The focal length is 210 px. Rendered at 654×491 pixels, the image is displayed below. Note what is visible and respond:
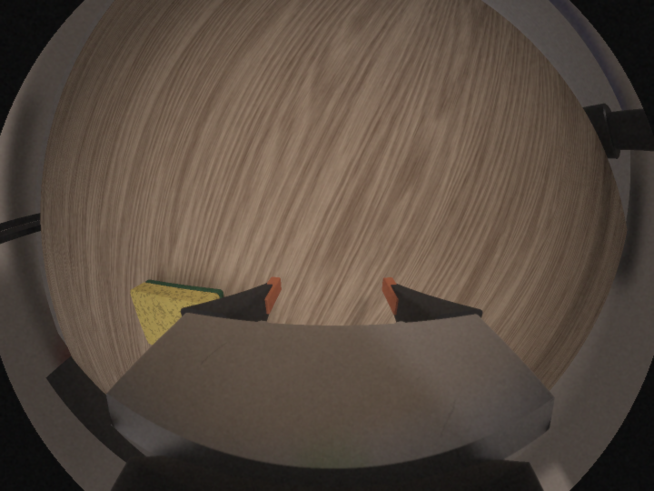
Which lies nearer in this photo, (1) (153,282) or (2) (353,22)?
(2) (353,22)

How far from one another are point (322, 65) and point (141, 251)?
0.671 ft

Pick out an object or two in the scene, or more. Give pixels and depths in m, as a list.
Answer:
- sponge [166, 304]: 0.119 m

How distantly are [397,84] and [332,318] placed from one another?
168 mm

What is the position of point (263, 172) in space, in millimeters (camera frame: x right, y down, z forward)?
(-39, -45, 124)

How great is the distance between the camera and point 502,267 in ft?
0.448

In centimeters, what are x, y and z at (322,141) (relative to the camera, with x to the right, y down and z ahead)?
(-0.3, -6.3, 11.9)

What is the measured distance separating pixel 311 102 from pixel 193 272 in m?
0.146

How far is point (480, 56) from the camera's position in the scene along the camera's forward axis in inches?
3.71

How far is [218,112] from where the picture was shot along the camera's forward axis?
114 millimetres

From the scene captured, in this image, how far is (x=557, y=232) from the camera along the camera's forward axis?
0.127m

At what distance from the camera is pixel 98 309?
0.161 metres

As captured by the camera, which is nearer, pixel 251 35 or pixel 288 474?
pixel 288 474

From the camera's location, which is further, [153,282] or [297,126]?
[153,282]

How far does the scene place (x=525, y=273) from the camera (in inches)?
5.41

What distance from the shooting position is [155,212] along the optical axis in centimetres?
13.1

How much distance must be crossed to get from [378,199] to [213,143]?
11.6cm

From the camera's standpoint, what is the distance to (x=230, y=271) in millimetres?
140
